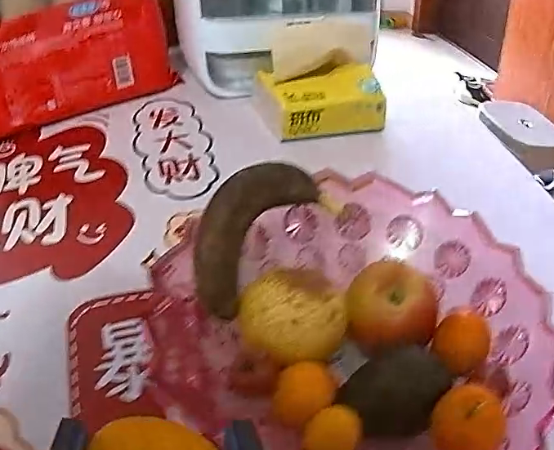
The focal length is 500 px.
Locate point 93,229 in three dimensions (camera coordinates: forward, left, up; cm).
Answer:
(44.2, 16.9, -0.2)

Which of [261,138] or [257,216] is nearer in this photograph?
[257,216]

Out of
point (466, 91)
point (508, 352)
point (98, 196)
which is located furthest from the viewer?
point (466, 91)

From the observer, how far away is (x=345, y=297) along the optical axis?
332mm

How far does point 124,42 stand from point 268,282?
42.4 centimetres

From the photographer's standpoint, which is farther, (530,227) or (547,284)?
(530,227)

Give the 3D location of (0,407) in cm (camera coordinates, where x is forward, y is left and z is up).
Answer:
(29.6, 19.3, -12.7)

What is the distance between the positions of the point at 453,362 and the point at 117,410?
22.6 centimetres

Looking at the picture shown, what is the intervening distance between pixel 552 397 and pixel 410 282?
0.123m

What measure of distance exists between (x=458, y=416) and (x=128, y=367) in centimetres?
22.5

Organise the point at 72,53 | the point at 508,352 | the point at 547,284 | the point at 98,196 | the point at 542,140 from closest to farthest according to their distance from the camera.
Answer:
the point at 508,352
the point at 547,284
the point at 98,196
the point at 72,53
the point at 542,140

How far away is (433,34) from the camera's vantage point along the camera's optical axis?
3.177 metres

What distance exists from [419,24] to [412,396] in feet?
10.975

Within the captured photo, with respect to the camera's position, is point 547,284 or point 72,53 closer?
point 547,284

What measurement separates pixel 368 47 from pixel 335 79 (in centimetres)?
6.7

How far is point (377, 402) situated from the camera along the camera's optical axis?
0.910 ft

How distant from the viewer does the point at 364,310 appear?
0.326m

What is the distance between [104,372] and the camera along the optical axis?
1.075 ft

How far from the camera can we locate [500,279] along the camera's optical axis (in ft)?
1.142

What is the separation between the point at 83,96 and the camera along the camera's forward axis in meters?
0.594

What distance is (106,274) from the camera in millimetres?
401

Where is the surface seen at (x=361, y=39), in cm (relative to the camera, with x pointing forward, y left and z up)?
(57.0, -11.0, 22.2)

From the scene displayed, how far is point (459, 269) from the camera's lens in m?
0.370
